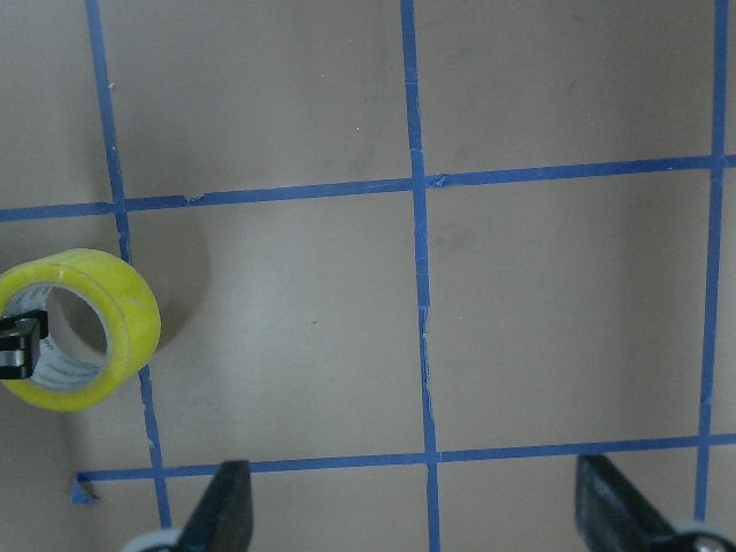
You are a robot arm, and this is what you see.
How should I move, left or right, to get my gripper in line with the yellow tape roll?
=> Looks like left.
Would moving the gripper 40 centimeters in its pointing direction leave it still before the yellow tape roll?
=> no
